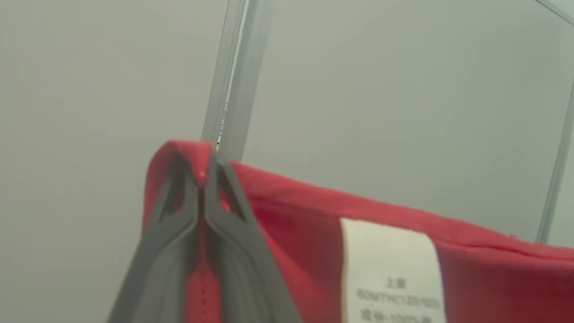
<question>depth from camera for the spot at (519, 16)</question>
<answer>96.6 cm</answer>
<question>Which of the spot at (161, 132) and the spot at (357, 57) is the camera farther from?</question>
<answer>the spot at (357, 57)</answer>
<question>Along the viewing direction, how far away is the spot at (558, 177)?</question>
<answer>115.9 cm</answer>
<question>Compute the depth of the spot at (122, 83) in camera coordinates.</question>
<answer>44.4 cm</answer>
<question>quick check: the spot at (37, 225) or the spot at (338, 66) closer to cam?</question>
<answer>the spot at (37, 225)</answer>
<question>I need the actual distance from the spot at (357, 57) to the spot at (338, 66), not the on-screen one.</question>
<answer>4.5 cm</answer>
